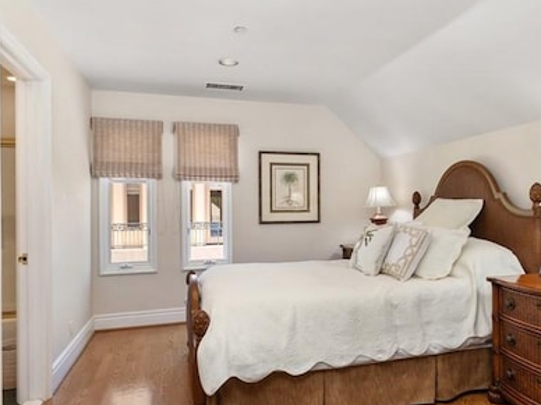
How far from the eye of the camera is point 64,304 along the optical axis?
3.68 meters

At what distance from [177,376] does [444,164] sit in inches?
119

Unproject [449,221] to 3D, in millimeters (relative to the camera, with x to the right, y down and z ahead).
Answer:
(1498, 159, 3586)

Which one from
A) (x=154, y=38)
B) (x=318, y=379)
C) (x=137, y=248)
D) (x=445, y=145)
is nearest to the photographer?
(x=318, y=379)

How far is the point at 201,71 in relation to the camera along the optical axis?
13.9ft

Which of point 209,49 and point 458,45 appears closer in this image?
point 458,45

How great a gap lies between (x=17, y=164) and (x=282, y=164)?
2.77 meters

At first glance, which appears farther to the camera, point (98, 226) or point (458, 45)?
point (98, 226)

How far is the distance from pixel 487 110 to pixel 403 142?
1.45m

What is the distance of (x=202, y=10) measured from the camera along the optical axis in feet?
9.78

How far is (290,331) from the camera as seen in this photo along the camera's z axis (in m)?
2.44

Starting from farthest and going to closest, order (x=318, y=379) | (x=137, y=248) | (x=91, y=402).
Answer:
(x=137, y=248), (x=91, y=402), (x=318, y=379)

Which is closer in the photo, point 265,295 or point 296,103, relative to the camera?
point 265,295

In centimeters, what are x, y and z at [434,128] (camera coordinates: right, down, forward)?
(157, -71, 417)

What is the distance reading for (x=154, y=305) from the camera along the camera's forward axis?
501 cm

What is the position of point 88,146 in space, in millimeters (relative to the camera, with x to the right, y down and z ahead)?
(-1735, -525, 4795)

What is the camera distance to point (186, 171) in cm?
504

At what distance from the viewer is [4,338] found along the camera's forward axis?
11.4 feet

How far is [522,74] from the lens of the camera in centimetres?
285

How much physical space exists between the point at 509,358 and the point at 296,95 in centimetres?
343

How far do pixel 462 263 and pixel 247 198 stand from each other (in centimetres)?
283

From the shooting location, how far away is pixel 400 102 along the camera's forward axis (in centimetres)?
419

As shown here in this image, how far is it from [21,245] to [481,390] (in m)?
3.14
